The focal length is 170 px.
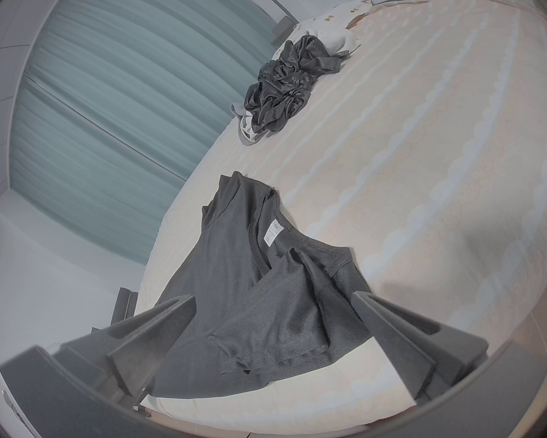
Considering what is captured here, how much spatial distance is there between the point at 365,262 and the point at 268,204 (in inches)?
6.82

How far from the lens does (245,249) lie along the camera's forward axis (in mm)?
262

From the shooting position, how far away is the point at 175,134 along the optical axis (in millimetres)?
1337

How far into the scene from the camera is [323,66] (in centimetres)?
32.7

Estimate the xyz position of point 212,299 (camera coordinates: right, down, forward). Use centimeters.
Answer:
(-10.2, 13.6, 26.4)

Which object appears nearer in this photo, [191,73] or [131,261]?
[191,73]

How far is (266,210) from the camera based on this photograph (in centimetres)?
26.9

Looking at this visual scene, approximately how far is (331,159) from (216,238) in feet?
0.884

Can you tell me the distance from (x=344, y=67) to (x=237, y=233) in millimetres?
465

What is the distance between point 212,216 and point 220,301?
0.749ft

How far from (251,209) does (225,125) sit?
1.474m

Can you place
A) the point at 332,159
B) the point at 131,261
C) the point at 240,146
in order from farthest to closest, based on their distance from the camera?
1. the point at 131,261
2. the point at 240,146
3. the point at 332,159

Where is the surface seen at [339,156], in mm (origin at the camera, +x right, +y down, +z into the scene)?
(88, -83, 212)

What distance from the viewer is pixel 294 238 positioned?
0.671 feet

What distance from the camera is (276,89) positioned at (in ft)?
1.218

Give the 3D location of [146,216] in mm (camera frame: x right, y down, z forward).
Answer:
(-1513, -23, 1741)

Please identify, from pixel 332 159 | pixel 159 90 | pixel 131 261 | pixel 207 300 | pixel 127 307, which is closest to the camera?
pixel 332 159

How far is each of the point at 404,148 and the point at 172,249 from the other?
0.774 meters

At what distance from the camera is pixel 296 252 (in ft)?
0.604

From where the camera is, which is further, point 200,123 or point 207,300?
point 200,123

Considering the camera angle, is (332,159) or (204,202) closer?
(332,159)

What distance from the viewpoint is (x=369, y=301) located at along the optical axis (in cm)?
7.7

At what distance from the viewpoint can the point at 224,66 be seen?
43.56 inches
